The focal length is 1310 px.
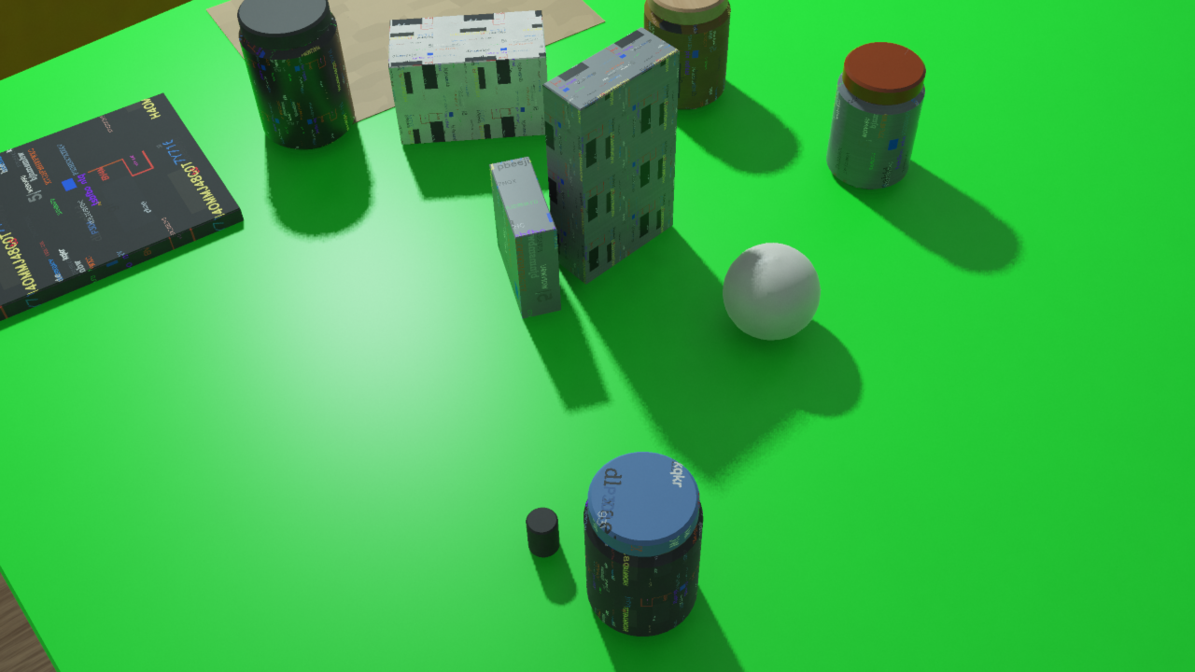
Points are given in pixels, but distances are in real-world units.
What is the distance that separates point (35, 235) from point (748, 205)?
535mm

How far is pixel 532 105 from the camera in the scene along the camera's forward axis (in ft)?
3.393

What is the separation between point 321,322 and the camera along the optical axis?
0.932 m

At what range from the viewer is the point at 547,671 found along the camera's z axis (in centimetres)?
75.4

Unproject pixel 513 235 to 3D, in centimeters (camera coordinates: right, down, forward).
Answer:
(-5.6, -6.7, 87.1)

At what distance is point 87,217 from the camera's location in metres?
0.988

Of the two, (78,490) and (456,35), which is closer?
(78,490)

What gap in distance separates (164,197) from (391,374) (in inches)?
9.92

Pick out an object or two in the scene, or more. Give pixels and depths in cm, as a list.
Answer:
- cylinder (542, 532): 78.3 cm
- jar (642, 543): 69.1 cm

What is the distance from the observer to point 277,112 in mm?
1017

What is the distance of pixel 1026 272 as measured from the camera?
95.3 cm

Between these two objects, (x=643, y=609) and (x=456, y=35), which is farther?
(x=456, y=35)

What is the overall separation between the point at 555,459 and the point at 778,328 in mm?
174

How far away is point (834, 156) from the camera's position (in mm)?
1005

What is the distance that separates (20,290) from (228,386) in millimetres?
181

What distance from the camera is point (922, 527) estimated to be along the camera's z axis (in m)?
0.813

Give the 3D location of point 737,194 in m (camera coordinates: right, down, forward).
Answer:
(0.108, -0.109, 1.011)

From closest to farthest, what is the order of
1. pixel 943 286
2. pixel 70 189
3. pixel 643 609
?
1. pixel 643 609
2. pixel 943 286
3. pixel 70 189
